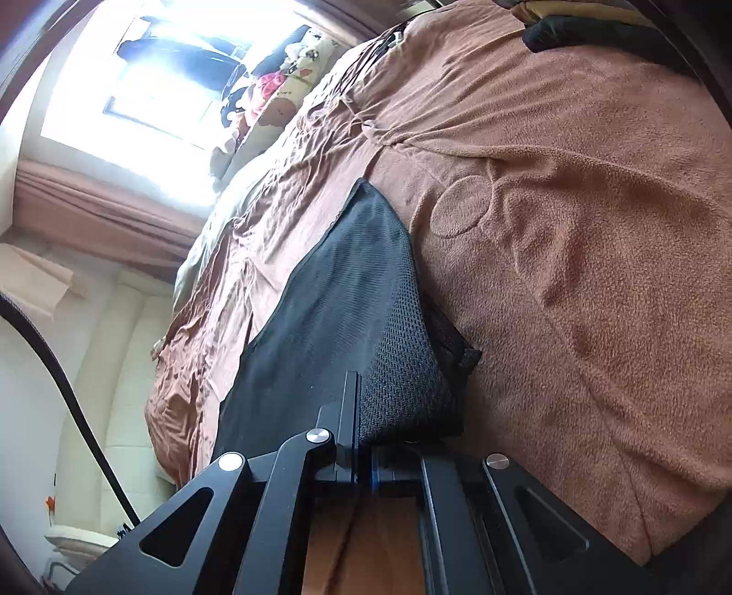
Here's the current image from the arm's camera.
Which one is deeper in the image, the surface at (246, 85) or the surface at (359, 149)? -> the surface at (246, 85)
Which one is deeper in the image, the surface at (496, 372) or the surface at (121, 316)? -> the surface at (121, 316)
Which one is deeper in the image, the surface at (481, 181) or the surface at (610, 262)? -> the surface at (481, 181)
Guess how far the surface at (501, 174) is from the lens. Answer in cm. -> around 15.1 cm
